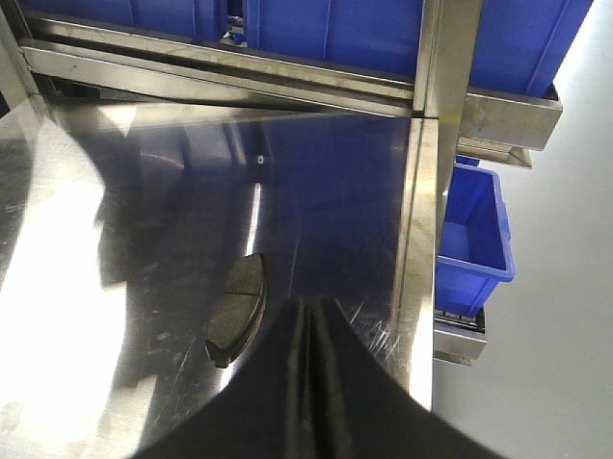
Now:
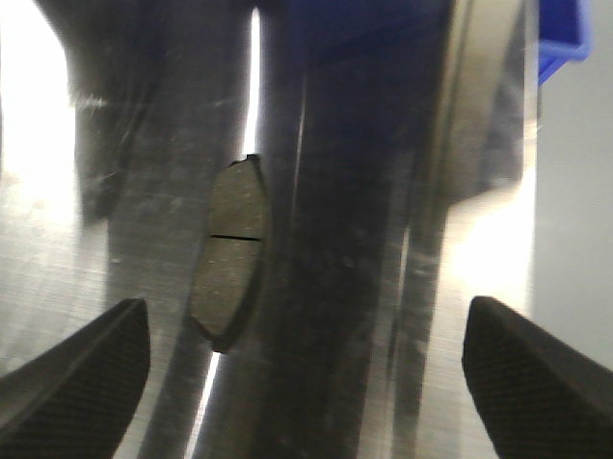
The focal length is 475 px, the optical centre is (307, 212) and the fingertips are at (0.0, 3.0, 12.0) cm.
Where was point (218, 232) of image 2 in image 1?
[231, 290]
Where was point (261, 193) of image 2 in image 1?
[263, 271]
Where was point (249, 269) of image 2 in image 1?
[250, 311]
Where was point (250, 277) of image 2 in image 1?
[250, 315]
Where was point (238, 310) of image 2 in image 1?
[239, 334]
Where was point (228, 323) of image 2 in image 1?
[231, 342]
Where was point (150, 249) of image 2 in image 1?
[182, 305]
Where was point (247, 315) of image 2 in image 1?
[245, 339]
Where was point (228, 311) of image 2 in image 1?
[232, 334]
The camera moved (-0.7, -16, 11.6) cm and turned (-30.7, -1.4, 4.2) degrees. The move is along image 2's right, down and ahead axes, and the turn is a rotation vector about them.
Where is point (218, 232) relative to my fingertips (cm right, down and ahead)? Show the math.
Match in image 1: (231, 290)
Lens distortion: small
With the camera's turn undone = (231, 290) rotated by (30.7, 1.4, -4.2) degrees = (236, 32)
Parallax in y = 32 - 232 = -200 px
Pixels from centre = 32 - 212 = -180 px
Depth = (focal length * move down - pixels from centre * move ahead) / parallax = (475 * (-16) - (-180) * 11.6) / (-200) = (-7600 - (-2088)) / (-200) = -5512 / (-200) = 27.6 cm
Right of the camera = (x - centre x) * depth / focal length = (218 - 307) * 27.6 / 475 = -5.2 cm
Down from the camera = (y - centre y) * depth / focal length = (232 - 212) * 27.6 / 475 = 1.2 cm
Offset = (right, down, depth) - fingertips = (-5.2, 1.2, 27.6) - (0.0, 3.0, 12.0) = (-5.2, -1.8, 15.6) cm
Between the fingers? no
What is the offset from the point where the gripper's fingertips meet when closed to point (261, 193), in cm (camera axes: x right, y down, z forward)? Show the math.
Match in image 1: (263, 271)
Lens distortion: small
With the camera's turn undone = (263, 271) rotated by (30.7, 1.4, -4.2) degrees = (267, 8)
Parallax in y = 8 - 193 = -185 px
Pixels from centre = 8 - 212 = -204 px
Depth = (focal length * move down - pixels from centre * move ahead) / parallax = (475 * (-16) - (-204) * 11.6) / (-185) = (-7600 - (-2366.4)) / (-185) = -5233.6 / (-185) = 28.3 cm
Right of the camera = (x - centre x) * depth / focal length = (261 - 307) * 28.3 / 475 = -2.7 cm
Down from the camera = (y - centre y) * depth / focal length = (193 - 212) * 28.3 / 475 = -1.1 cm
Offset = (right, down, depth) - fingertips = (-2.7, -1.1, 28.3) - (0.0, 3.0, 12.0) = (-2.7, -4.1, 16.3) cm
Between the fingers? no
